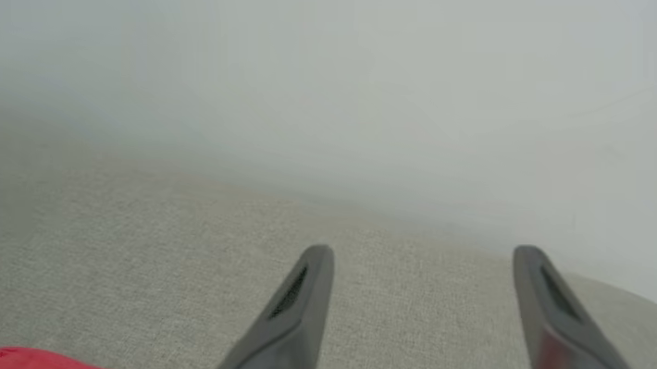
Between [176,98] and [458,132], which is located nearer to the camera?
[458,132]

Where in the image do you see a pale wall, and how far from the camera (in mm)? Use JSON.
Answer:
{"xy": [417, 42], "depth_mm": 477}

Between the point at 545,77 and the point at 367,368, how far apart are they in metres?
0.347

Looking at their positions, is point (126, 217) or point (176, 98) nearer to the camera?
point (126, 217)

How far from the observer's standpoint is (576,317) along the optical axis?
0.247 feet

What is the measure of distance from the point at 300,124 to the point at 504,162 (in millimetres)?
247

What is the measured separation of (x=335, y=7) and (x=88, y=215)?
11.77 inches

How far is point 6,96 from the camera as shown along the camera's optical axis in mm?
699

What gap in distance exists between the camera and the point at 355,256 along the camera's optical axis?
0.379 m

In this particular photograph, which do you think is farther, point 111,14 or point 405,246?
point 111,14

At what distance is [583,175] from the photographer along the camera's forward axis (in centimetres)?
48.5

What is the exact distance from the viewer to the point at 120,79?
0.621 meters

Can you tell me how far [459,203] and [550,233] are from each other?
12.3 centimetres

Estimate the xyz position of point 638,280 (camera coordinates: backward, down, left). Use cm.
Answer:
(-52.6, 12.4, -40.6)

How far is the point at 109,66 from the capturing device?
61.6cm

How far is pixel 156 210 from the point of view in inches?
15.86

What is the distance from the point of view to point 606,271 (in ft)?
1.754

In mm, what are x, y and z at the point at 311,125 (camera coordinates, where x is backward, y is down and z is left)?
(-565, -70, 19)
